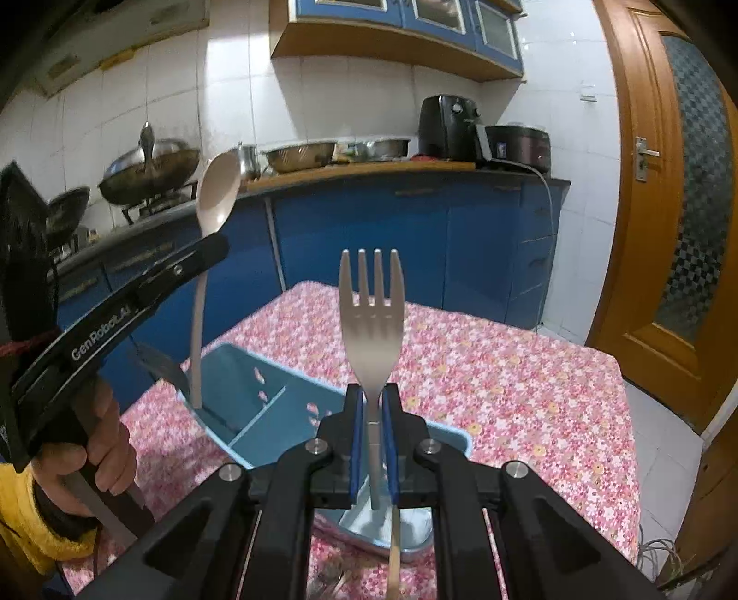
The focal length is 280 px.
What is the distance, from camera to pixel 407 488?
70mm

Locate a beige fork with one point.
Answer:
(371, 318)

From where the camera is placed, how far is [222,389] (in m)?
0.206

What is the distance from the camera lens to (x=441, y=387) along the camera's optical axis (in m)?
0.294

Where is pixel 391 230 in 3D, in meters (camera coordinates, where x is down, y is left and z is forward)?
(-0.225, -0.053, 0.672)

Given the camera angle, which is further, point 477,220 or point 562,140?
point 562,140

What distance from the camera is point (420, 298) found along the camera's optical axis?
822 mm

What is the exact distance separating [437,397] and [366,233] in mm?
468

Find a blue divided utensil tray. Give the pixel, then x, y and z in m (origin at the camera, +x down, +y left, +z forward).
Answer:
[276, 406], at (0.059, 0.064, 0.181)

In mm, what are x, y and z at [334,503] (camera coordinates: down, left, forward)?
(51, 10, 68)

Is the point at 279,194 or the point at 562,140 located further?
the point at 562,140

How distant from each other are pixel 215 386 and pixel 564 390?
1.157 ft

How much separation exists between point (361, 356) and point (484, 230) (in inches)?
33.67

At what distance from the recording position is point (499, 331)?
372 millimetres

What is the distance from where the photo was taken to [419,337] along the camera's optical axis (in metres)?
0.372

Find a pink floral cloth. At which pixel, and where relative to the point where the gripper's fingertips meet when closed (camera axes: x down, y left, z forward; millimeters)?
(507,378), offset (28, -156, 163)

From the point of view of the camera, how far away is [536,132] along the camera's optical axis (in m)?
0.818

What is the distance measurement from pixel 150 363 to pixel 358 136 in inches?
44.90

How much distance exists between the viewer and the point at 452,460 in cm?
7.3

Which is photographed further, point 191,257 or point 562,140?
point 562,140

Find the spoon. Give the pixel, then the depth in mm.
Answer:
(216, 198), 157 mm
